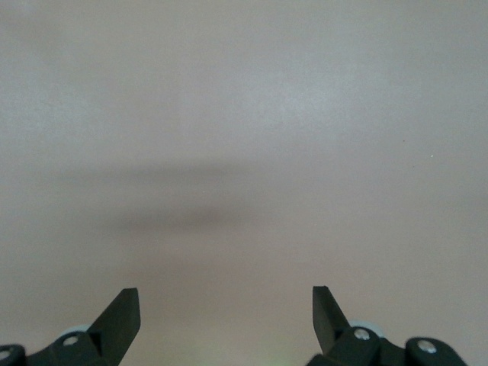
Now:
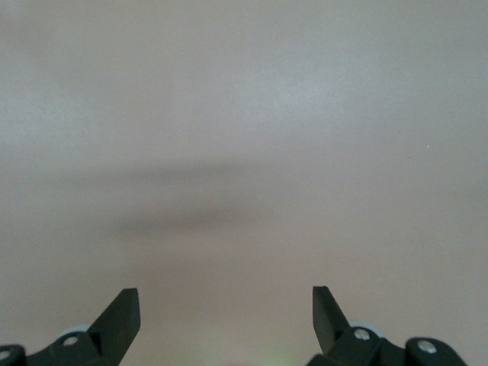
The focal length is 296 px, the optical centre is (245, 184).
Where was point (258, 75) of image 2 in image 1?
[265, 79]
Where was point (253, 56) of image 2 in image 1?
[261, 61]
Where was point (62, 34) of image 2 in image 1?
[73, 33]
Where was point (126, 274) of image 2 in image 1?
[127, 274]
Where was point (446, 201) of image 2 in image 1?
[449, 211]
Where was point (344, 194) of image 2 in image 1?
[347, 200]
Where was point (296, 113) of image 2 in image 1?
[303, 119]
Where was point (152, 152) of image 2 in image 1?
[158, 153]
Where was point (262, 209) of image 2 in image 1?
[265, 213]
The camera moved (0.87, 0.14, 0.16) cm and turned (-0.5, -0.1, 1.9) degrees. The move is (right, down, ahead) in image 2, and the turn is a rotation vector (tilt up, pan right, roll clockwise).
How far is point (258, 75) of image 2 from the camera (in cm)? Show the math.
Match in image 1: (265, 79)
Lens distortion: small
Without the rotation = (265, 79) rotated by (0.5, 0.1, -1.9) degrees = (262, 75)
Parallax in x = 262 - 258 = 4 px, too small to triangulate
Depth by eye ≈ 56.8 cm
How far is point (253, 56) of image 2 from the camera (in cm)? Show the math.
Match in image 1: (261, 61)
Lens distortion: small
Without the rotation = (261, 61) rotated by (0.5, 0.1, -1.9) degrees = (257, 57)
Parallax in x = 257 - 253 = 4 px, too small to triangulate
Depth by eye ≈ 56.2 cm
